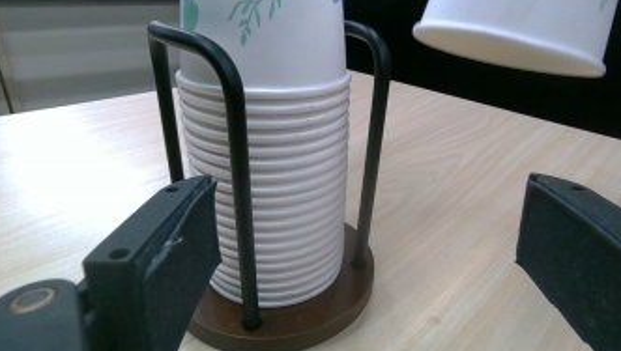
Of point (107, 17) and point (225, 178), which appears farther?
point (107, 17)

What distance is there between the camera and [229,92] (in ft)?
0.422

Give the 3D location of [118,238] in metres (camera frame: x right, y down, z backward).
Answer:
(-0.030, 0.010, -0.065)

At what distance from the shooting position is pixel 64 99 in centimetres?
144.5

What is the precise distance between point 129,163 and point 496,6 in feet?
0.973

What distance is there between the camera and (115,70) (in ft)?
5.023

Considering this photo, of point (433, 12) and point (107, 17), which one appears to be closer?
point (433, 12)

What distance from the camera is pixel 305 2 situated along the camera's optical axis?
139mm

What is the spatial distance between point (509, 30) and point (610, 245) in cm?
9.0

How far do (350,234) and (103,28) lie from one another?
1.535 m

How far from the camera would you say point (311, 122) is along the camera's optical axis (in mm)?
152

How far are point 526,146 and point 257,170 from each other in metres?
0.351

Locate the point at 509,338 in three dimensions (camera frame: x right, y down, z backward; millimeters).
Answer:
(94, 77, -187)

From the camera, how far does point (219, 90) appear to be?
0.143m

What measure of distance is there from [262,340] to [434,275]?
106mm

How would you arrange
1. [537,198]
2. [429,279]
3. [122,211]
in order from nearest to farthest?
[537,198] < [429,279] < [122,211]

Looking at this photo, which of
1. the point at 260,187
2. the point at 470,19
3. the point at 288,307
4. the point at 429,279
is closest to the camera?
the point at 470,19

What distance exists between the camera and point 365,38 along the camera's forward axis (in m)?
0.170

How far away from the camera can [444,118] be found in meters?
0.474

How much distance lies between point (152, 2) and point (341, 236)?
1.628 metres

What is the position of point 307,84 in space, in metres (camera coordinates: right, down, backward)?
(-0.001, -0.033, -0.147)

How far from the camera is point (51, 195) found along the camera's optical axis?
11.31 inches

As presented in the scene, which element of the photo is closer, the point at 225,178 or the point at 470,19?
the point at 470,19
